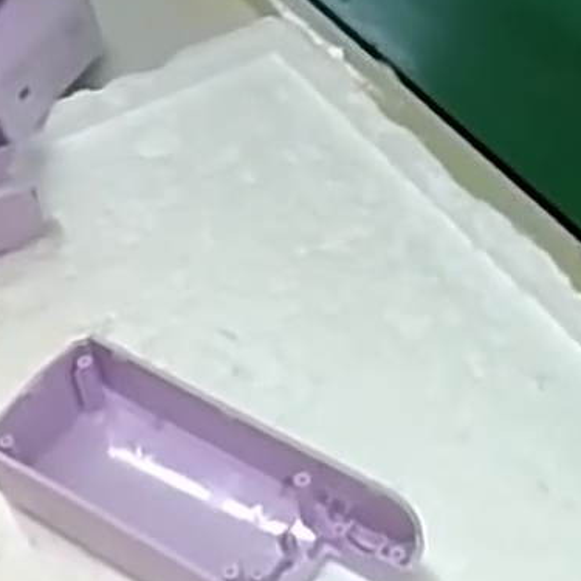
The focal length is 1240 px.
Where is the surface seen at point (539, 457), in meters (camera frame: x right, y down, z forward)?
(0.068, 0.045, 0.332)

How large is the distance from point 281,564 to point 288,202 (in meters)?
0.137

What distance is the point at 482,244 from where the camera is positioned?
1.246 feet

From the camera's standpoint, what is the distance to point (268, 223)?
15.81 inches

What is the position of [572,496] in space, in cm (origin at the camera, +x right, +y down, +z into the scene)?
(7.5, 5.5, 32.5)

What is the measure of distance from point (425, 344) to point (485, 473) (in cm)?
4.5

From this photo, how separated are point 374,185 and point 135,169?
83 mm

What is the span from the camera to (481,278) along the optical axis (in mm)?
374

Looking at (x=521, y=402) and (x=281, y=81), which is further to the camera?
(x=281, y=81)

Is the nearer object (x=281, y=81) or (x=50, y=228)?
(x=50, y=228)

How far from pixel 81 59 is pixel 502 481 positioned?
0.768 feet

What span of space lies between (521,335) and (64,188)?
0.163 m

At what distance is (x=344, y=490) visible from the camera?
0.302m

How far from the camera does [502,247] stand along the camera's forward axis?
14.86 inches

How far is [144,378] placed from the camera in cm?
33.0

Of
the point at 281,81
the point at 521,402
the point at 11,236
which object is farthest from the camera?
the point at 281,81

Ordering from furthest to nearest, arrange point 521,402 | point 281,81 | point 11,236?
point 281,81
point 11,236
point 521,402

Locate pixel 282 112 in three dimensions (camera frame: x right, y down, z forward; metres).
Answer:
(-0.002, -0.062, 0.433)

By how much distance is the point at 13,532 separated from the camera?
32.6 centimetres

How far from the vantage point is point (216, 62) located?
1.480 feet

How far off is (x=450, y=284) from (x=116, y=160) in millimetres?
128

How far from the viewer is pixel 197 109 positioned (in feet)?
1.444
